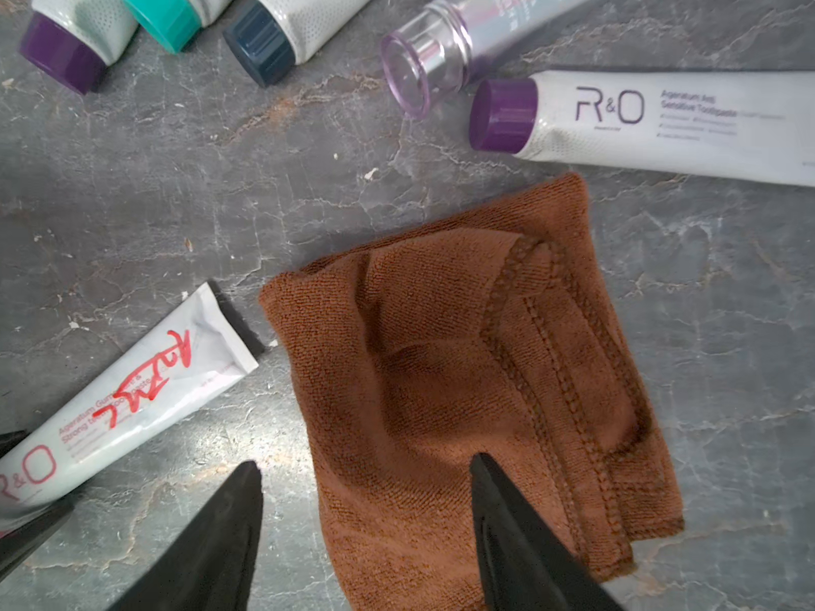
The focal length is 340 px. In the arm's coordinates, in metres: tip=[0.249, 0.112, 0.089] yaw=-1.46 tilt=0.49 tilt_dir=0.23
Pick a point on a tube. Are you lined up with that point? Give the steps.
Tube: at (749, 126)
Spot straight below the gripper: (371, 440)
Gap right in the image ≈ 0.161 m
Gap up in the image ≈ 0.123 m
Image right, in the arm's axes = (cos(yaw), sin(yaw)) = (cos(-1.46), sin(-1.46)) = (0.111, -0.994)
Image up, in the arm's axes = (-sin(yaw), cos(yaw)) = (0.994, 0.111)
Move = gap right * image right + gap up * image up = 0.161 * (0.111, -0.994) + 0.123 * (0.994, 0.111) = (0.140, -0.146) m
Target = tip + move = (0.249, 0.112) + (0.140, -0.146) = (0.389, -0.034) m
Distance to move = sqrt(0.140^2 + (-0.146)^2) = 0.202 m
Lined up (within 0.02 m)? 0.202 >= 0.02, so no
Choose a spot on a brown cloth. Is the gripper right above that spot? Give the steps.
Brown cloth: at (450, 334)
Spot straight below the gripper: (371, 440)
Gap right in the image ≈ 0.029 m
Gap up in the image ≈ 0.040 m
Image right, in the arm's axes = (cos(yaw), sin(yaw)) = (cos(-1.46), sin(-1.46)) = (0.111, -0.994)
Image up, in the arm's axes = (-sin(yaw), cos(yaw)) = (0.994, 0.111)
Move = gap right * image right + gap up * image up = 0.029 * (0.111, -0.994) + 0.040 * (0.994, 0.111) = (0.043, -0.024) m
Target = tip + move = (0.249, 0.112) + (0.043, -0.024) = (0.292, 0.088) m
Distance to move = sqrt(0.043^2 + (-0.024)^2) = 0.049 m
Lined up (within 0.02 m)? 0.049 >= 0.02, so no
